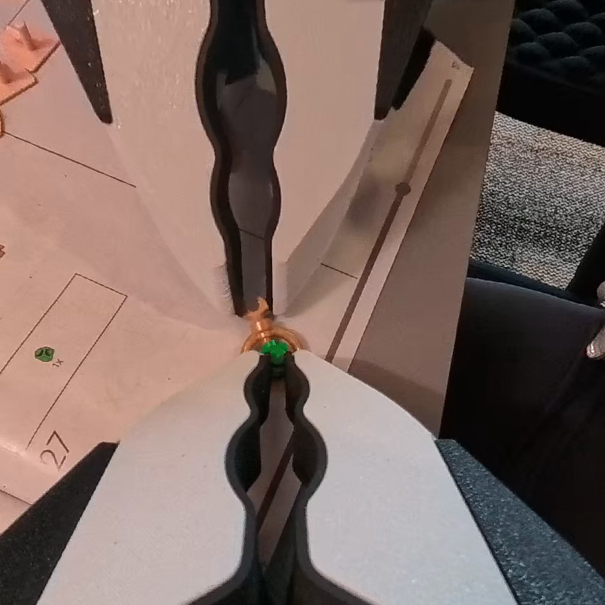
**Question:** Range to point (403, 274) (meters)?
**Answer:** 0.169 m

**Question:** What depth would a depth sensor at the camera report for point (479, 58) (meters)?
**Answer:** 0.212 m

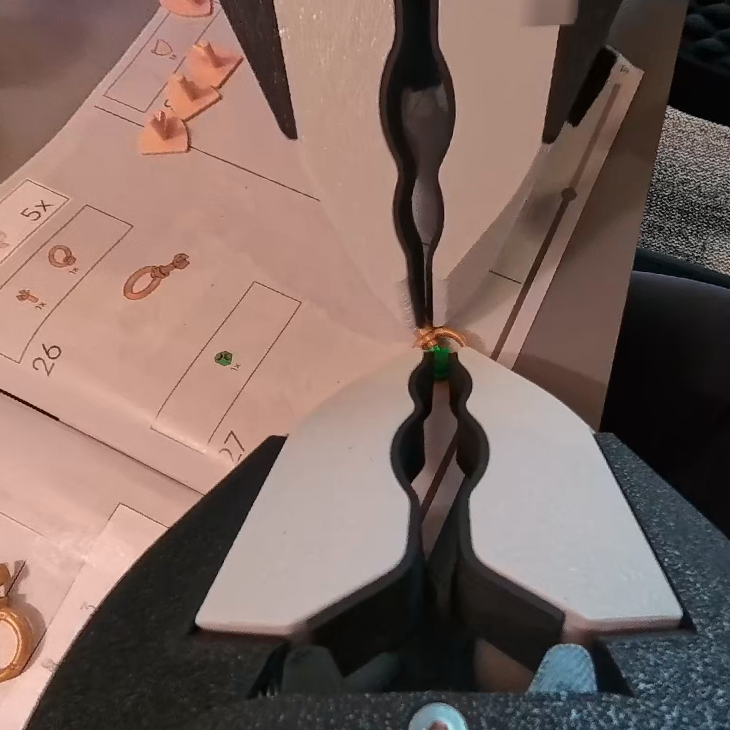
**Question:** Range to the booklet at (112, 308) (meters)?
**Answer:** 0.171 m

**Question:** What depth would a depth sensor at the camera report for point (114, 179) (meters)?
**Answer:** 0.188 m

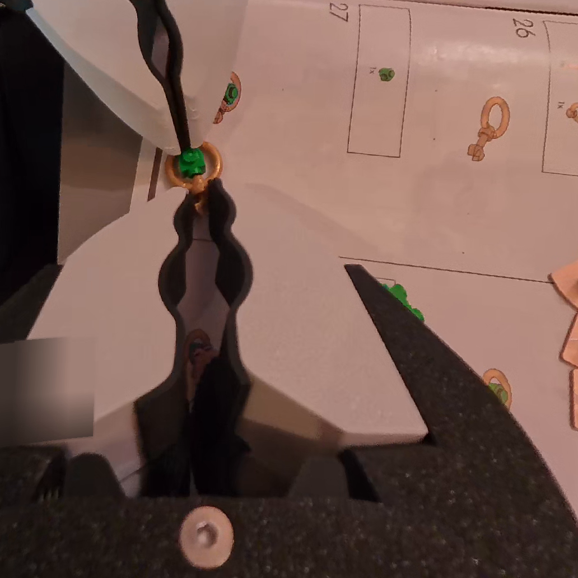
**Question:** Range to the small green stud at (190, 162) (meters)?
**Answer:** 0.136 m

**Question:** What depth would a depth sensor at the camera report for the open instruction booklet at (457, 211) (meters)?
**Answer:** 0.154 m

